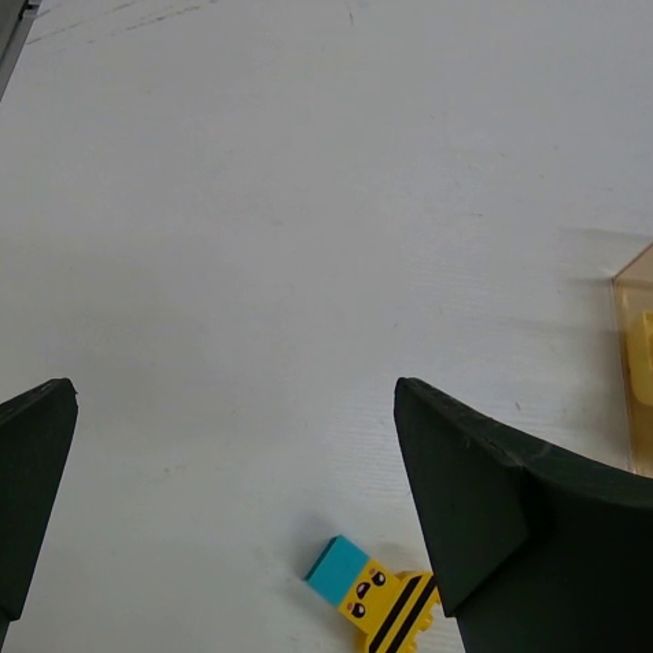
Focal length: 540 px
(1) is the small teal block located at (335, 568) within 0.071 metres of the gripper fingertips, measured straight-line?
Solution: no
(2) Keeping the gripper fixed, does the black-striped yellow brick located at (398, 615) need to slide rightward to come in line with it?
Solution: no
